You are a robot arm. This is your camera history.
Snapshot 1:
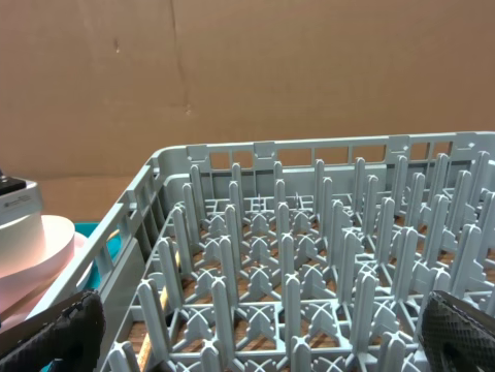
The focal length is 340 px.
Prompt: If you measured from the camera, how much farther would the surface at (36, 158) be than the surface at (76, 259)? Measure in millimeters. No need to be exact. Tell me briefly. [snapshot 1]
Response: Around 392 mm, I think.

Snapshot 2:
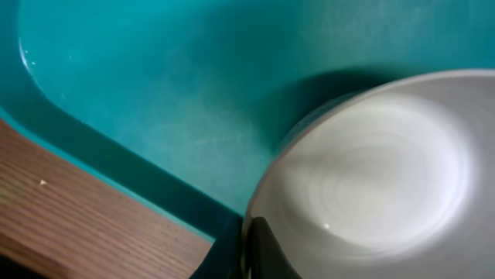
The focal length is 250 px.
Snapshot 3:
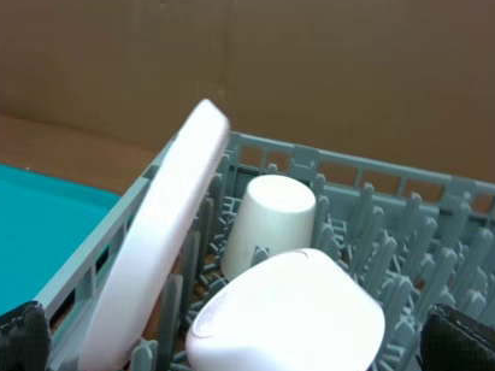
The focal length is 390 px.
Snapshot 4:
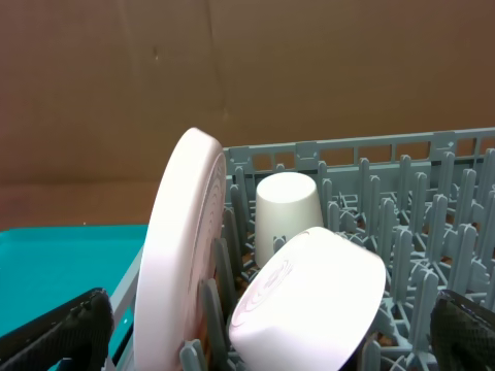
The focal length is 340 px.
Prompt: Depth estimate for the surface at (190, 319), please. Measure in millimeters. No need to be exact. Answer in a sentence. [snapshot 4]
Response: That's 208 mm.

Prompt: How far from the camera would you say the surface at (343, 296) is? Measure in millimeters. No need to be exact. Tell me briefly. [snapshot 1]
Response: 304 mm or so.

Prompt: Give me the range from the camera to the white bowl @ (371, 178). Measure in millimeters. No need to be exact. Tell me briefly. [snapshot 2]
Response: Depth: 113 mm.

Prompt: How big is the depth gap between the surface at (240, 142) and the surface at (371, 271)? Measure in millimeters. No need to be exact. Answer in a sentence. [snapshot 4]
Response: The surface at (240, 142) is 423 mm farther back.

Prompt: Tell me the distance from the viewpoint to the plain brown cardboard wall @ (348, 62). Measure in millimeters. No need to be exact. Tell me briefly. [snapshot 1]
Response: 532 mm from the camera.

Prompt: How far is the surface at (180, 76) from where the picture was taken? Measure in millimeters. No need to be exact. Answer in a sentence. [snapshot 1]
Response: The camera is 557 mm from the surface at (180, 76).

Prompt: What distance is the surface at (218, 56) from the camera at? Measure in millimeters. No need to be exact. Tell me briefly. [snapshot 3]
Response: Approximately 571 mm.

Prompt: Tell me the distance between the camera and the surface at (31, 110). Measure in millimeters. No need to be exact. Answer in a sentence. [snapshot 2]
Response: It's 126 mm away.

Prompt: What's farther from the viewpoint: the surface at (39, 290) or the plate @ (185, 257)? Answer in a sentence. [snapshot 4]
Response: The surface at (39, 290) sits farther back.

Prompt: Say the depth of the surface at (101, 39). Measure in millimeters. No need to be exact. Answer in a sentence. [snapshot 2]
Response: It's 119 mm away.

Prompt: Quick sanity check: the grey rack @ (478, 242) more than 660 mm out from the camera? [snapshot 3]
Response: No.

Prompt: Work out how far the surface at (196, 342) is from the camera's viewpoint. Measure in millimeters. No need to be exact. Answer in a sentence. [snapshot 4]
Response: I'd estimate 197 mm.

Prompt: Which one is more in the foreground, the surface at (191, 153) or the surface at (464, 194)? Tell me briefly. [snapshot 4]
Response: The surface at (191, 153).

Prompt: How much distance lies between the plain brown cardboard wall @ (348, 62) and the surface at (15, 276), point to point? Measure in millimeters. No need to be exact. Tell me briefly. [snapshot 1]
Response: About 521 mm.

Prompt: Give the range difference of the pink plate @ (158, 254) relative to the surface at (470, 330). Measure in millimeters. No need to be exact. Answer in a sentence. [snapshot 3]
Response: That's about 93 mm.

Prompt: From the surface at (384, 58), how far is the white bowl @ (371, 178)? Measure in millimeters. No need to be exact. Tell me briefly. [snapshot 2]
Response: Just about 52 mm.

